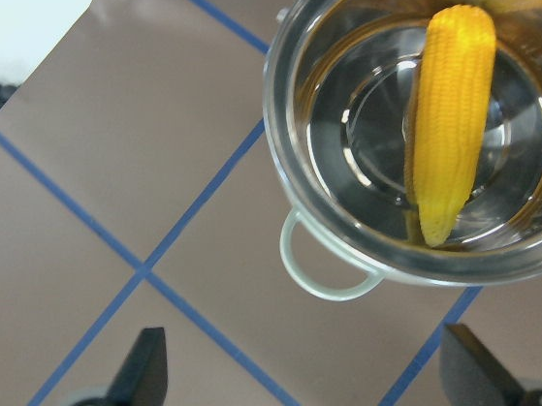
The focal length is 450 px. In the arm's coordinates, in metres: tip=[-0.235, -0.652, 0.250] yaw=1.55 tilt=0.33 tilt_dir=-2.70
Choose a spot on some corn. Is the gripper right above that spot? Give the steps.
Corn: at (461, 38)
Where the gripper would land: (321, 291)
Error right in the image ≈ 0.107 m
Error up in the image ≈ 0.181 m
Image right, in the arm's axes = (cos(yaw), sin(yaw)) = (cos(1.55), sin(1.55)) = (0.021, 1.000)
Image up, in the arm's axes = (-sin(yaw), cos(yaw)) = (-1.000, 0.021)
Move = error right × image right + error up × image up = 0.107 × (0.021, 1.000) + 0.181 × (-1.000, 0.021) = (-0.179, 0.111) m
New position = tip + move = (-0.235, -0.652) + (-0.179, 0.111) = (-0.414, -0.541) m
Length of the move = √((-0.179)² + 0.111²) = 0.211 m
Lined up (within 0.02 m)? 0.211 ≥ 0.02, so no
